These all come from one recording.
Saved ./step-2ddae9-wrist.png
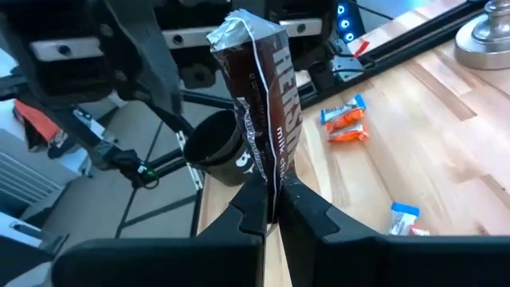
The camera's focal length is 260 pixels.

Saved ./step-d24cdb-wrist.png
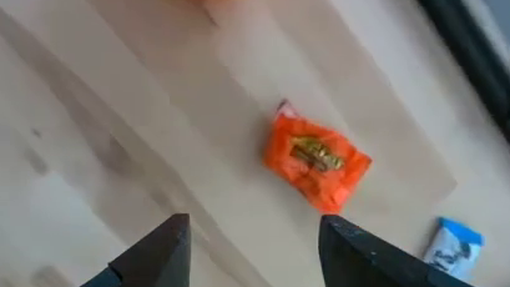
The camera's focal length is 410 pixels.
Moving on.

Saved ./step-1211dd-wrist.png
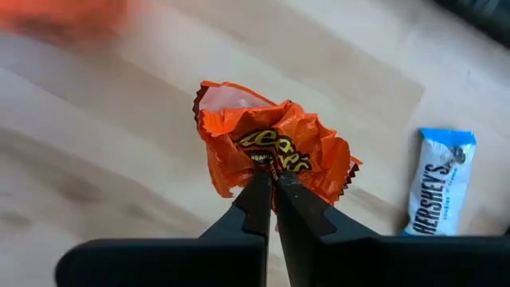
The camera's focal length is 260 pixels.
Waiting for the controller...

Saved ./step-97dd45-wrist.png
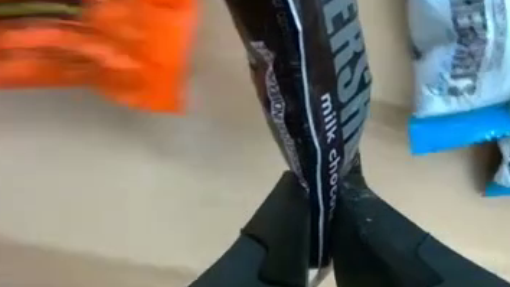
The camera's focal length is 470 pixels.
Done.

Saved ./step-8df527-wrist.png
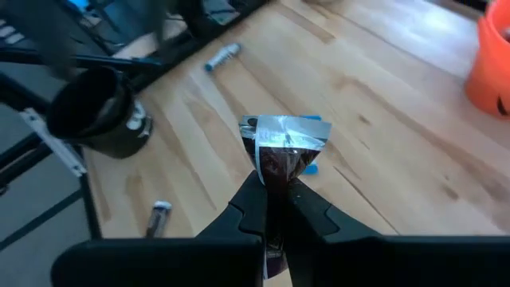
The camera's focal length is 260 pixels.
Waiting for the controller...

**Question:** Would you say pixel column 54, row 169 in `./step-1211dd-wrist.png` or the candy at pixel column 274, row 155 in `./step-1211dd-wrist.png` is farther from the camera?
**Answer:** Pixel column 54, row 169 in `./step-1211dd-wrist.png`

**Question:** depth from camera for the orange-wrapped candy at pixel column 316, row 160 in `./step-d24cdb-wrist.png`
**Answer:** 0.9 ft

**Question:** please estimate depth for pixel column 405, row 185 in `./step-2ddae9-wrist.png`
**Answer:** 1.2 ft

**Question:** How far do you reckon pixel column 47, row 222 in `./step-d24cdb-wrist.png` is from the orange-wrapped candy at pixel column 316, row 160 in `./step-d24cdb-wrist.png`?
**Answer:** 0.6 ft

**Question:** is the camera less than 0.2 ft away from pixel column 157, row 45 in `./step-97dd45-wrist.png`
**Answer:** No

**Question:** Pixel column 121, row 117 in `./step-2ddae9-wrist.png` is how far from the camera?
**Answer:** 14.6 ft

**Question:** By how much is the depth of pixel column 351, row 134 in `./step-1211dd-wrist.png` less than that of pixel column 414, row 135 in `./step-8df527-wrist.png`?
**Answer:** 0.6 ft

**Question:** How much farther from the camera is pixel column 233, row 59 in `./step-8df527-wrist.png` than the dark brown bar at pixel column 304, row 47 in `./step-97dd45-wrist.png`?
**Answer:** 1.5 ft

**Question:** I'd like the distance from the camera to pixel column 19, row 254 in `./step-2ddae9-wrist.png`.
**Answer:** 8.3 ft

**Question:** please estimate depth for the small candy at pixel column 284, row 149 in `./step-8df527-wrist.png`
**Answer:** 0.3 ft

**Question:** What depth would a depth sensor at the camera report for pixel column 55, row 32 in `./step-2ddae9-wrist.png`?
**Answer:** 0.5 ft

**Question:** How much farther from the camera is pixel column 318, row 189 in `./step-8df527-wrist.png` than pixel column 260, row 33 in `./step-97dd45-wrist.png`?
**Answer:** 1.0 ft

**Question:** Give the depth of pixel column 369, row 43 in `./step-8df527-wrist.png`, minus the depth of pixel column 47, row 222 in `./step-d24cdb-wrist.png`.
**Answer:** 0.7 ft

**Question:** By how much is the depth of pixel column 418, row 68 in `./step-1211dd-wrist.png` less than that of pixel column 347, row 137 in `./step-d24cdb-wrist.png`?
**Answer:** 0.4 ft

